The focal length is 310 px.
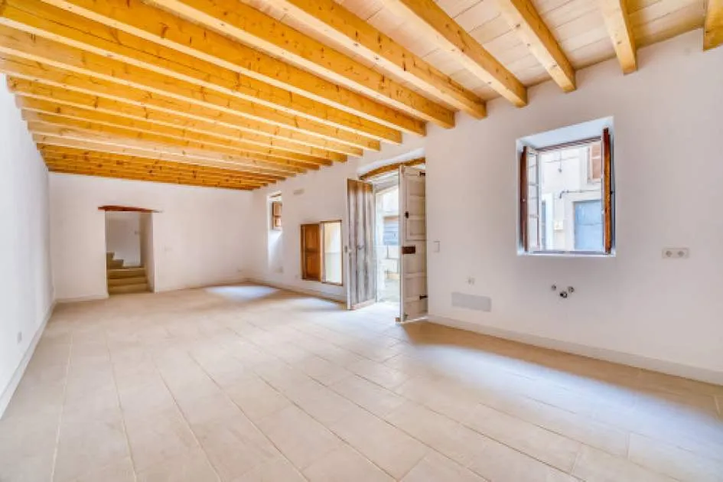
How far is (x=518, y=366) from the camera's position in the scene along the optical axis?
286 cm

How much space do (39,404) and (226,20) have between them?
3.06 m

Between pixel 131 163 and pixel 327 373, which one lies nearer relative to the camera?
pixel 327 373

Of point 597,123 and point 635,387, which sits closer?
point 635,387

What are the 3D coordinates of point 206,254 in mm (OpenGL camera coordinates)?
(-4166, -359, -8250)

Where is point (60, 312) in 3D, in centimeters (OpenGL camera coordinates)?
(-523, -125, -536)

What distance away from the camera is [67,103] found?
3162 mm

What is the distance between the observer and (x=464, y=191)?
12.9ft

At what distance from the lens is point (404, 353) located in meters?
3.20

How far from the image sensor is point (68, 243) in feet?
21.0

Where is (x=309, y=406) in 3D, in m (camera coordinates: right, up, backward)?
(-0.37, -1.19, -2.22)

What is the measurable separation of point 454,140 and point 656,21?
2.02 meters

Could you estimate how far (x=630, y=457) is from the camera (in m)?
1.67

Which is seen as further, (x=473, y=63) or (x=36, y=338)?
(x=36, y=338)

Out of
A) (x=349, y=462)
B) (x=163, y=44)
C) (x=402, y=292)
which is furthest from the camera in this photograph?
(x=402, y=292)

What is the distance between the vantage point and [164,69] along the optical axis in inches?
101

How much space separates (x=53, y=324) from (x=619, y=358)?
7109 millimetres

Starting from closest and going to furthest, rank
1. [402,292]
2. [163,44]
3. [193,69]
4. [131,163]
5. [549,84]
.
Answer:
[163,44] → [193,69] → [549,84] → [402,292] → [131,163]

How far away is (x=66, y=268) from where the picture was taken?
6359 millimetres

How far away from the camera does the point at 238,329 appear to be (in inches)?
163

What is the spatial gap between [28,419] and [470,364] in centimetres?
339

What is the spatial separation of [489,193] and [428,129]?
1327 mm

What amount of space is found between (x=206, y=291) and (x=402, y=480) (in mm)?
6953
